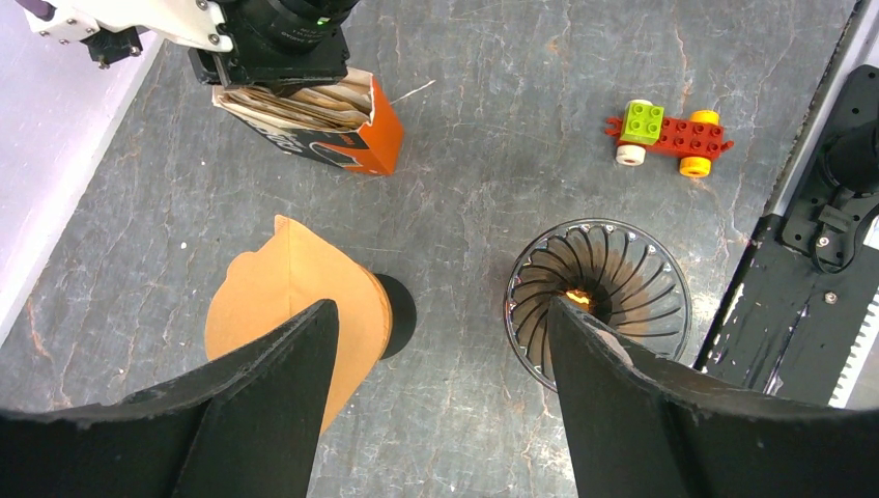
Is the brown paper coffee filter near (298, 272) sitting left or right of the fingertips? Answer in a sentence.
I'm going with left.
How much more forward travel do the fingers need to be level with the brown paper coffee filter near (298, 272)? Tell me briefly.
9.2 cm more.
